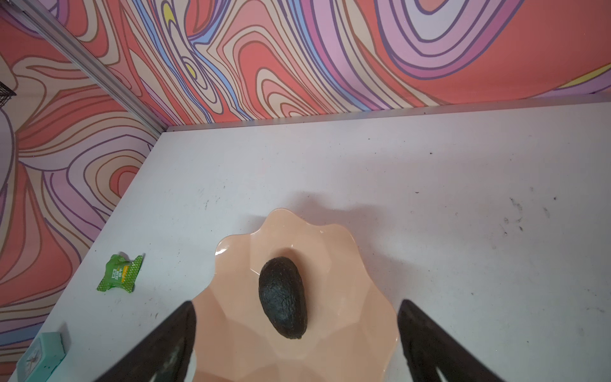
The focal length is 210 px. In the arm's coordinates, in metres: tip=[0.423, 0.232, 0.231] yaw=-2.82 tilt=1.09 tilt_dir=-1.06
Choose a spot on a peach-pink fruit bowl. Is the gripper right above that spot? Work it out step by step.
Peach-pink fruit bowl: at (330, 333)
Spot straight below the gripper: (351, 330)
Gap right in the image ~ -0.028 m
Gap up in the image ~ -0.002 m
Image right, in the arm's axes = (cos(yaw), sin(yaw)) = (cos(-2.82), sin(-2.82)) = (-0.949, -0.316)
Image up, in the arm's axes = (-sin(yaw), cos(yaw)) = (0.316, -0.949)
Move = gap right * image right + gap up * image up = -0.028 * (-0.949, -0.316) + (-0.002) * (0.316, -0.949) = (0.026, 0.011) m
Goal = tip + move = (0.423, 0.232) + (0.026, 0.011) = (0.449, 0.243) m
Distance to move = sqrt(0.026**2 + 0.011**2) = 0.028 m
Lined up (within 0.02 m)? 0.028 >= 0.02, so no
